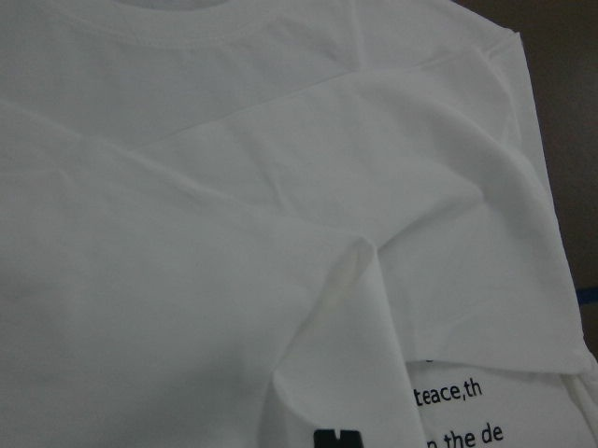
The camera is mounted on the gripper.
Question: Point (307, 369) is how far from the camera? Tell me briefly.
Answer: Point (307, 369) sits about 0.195m away.

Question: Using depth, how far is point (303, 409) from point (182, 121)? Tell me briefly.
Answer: About 0.152m, straight-line.

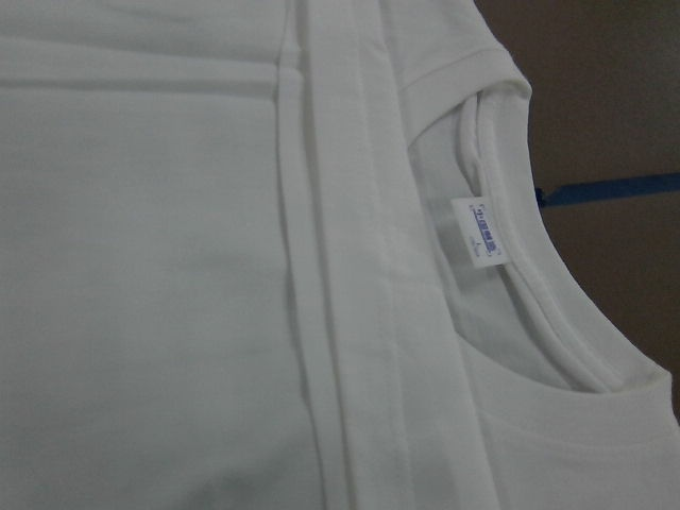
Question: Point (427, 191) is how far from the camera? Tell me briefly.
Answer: Point (427, 191) sits about 0.208m away.

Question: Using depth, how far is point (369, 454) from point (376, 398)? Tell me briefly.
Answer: About 0.018m, straight-line.

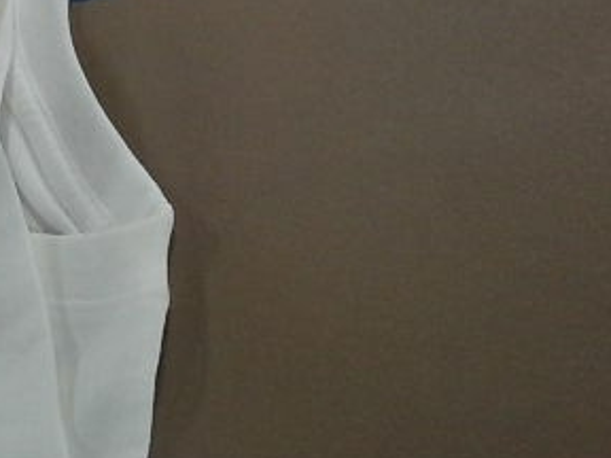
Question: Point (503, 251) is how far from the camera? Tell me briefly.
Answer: Point (503, 251) sits about 0.289m away.

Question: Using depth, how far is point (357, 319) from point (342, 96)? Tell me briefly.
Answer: About 0.069m, straight-line.

